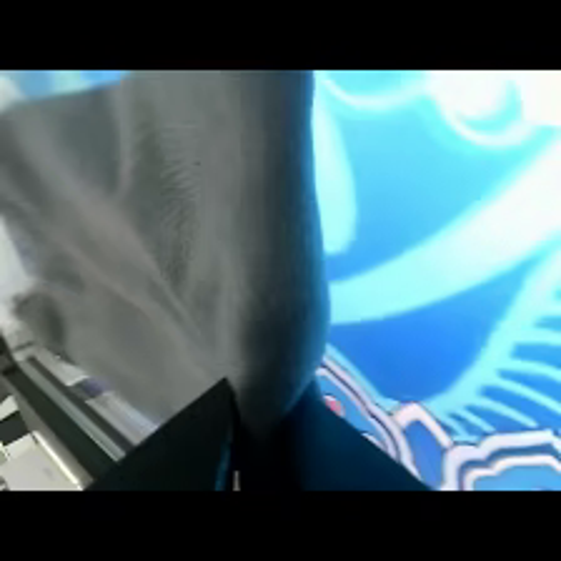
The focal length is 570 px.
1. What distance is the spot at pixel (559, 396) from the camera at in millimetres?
141 millimeters
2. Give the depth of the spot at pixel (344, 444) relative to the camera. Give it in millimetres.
116 millimeters
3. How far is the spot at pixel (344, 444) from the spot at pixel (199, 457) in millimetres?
30 millimeters
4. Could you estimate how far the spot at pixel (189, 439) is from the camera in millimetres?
118 millimeters
